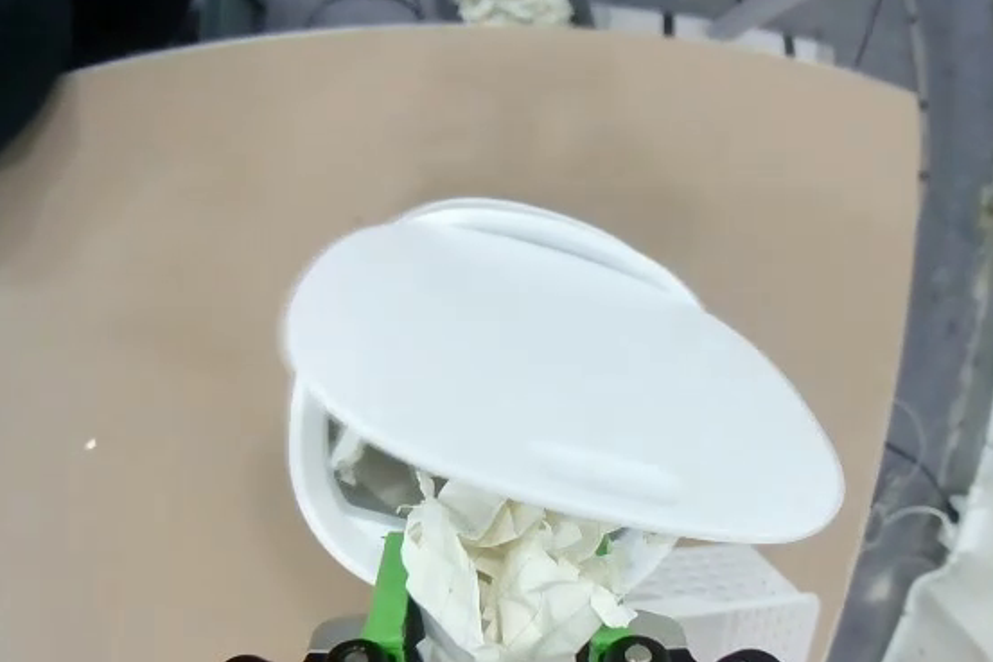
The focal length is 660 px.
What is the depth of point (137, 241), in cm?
27.9
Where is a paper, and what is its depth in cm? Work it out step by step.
Pixel: (510, 578)
Opposite edges: (403, 561), (631, 620)
Size in the image = √((631 - 403)² + (620 - 561)²) = 236 px
Actual size ≈ 4.6 cm
Depth = focal length · actual size / size in the image = 660 · 4.6 / 236 = 12.9 cm
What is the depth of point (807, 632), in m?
0.320
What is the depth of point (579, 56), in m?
0.279
